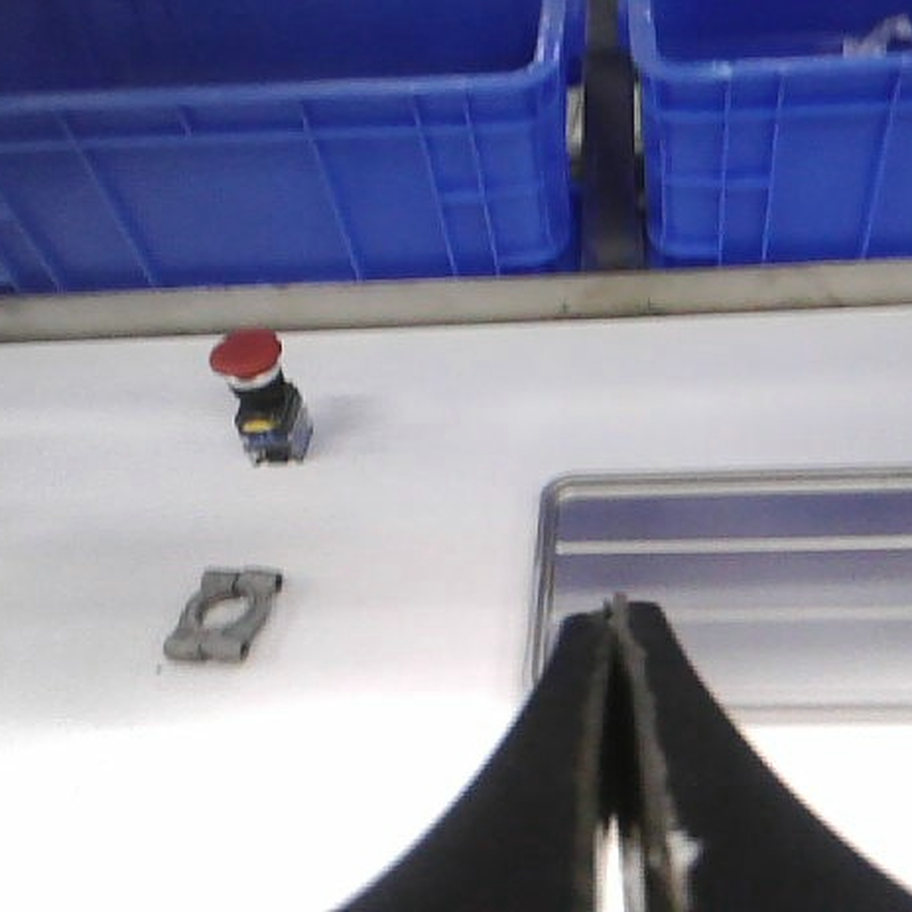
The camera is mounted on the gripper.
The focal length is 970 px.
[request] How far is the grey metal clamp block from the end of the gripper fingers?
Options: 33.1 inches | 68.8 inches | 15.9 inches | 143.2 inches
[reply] 15.9 inches
